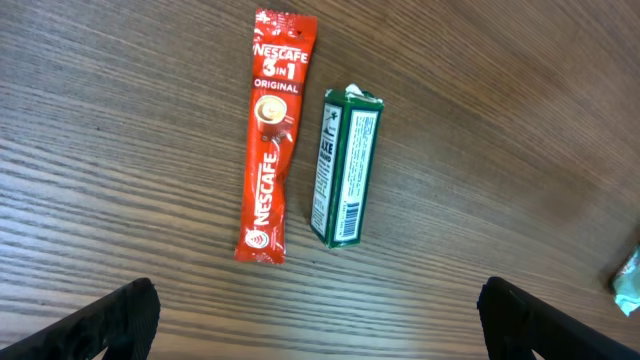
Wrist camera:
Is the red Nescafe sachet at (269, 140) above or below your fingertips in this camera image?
Above.
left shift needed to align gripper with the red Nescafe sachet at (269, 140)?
Yep.
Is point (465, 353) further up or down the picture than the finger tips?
Down.
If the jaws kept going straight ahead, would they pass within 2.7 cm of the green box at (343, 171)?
Yep.
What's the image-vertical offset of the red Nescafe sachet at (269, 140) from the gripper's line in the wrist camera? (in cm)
up by 0.8
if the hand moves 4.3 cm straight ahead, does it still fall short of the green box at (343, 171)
Yep.
